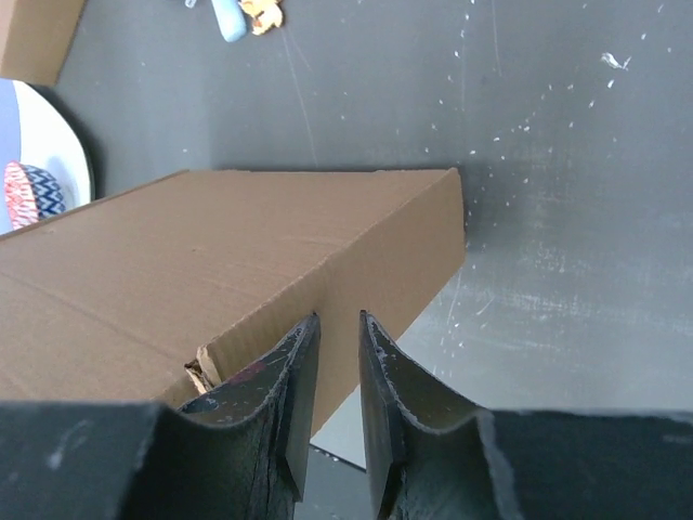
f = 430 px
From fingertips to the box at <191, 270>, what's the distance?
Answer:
7.0 cm.
